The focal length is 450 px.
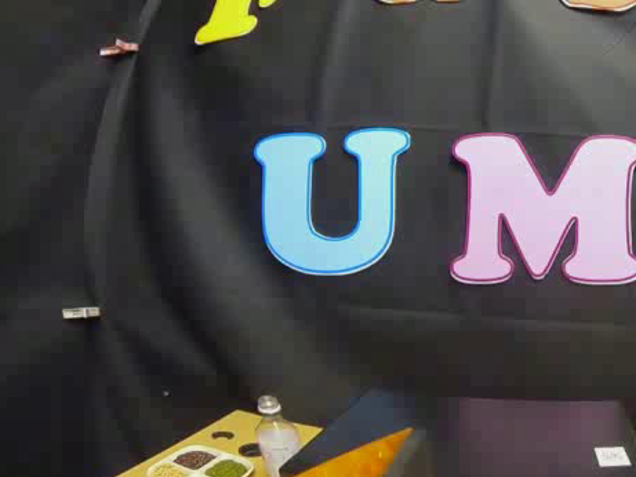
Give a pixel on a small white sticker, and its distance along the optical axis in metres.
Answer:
[611, 455], 0.298 metres

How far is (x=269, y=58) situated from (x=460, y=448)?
95.6 centimetres

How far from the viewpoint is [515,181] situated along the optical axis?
0.775 m

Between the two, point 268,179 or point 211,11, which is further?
point 211,11

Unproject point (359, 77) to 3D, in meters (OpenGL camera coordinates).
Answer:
(0.059, 0.377, -0.897)

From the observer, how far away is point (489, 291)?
30.87 inches

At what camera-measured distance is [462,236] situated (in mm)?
807

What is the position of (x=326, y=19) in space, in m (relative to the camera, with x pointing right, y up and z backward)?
(-0.037, 0.555, -0.935)

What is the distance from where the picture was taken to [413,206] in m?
0.845

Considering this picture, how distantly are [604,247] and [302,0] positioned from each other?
942 mm

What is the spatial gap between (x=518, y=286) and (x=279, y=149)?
58.1cm

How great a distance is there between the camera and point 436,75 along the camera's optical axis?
2.746 feet

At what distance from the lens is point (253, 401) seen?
0.942m

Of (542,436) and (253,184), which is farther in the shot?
(253,184)

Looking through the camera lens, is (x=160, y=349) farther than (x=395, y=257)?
Yes

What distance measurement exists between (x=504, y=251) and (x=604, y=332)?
266 mm

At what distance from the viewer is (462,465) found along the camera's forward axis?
34.1 centimetres

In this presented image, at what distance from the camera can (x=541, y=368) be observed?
0.739 m
